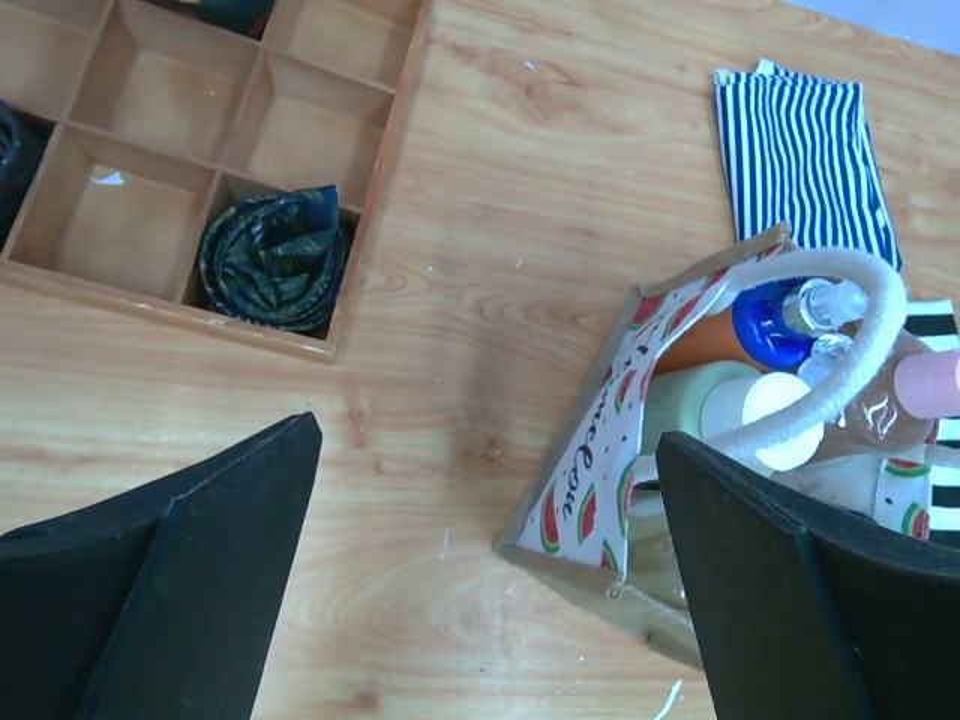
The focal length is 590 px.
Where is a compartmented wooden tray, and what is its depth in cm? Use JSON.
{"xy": [174, 116], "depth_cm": 37.5}
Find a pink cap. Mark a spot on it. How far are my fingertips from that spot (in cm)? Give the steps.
Where the fingertips would meet: pixel (486, 438), depth ≈ 14.9 cm
Pink cap: pixel (924, 375), depth ≈ 26.4 cm
Ahead = object depth - fingertip depth = 26.4 - 14.9 = 11.5 cm
Right of the fingertips ≈ 19.9 cm
Down from the fingertips ≈ -1.4 cm
Straight-line distance = √(ahead² + right² + down²) = √(11.5² + 19.9² + (-1.4)²) = 23.0 cm
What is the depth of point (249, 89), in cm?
34.9
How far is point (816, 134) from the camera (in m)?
0.500
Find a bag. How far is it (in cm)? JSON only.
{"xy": [591, 506], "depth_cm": 29.3}
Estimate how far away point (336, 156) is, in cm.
39.9
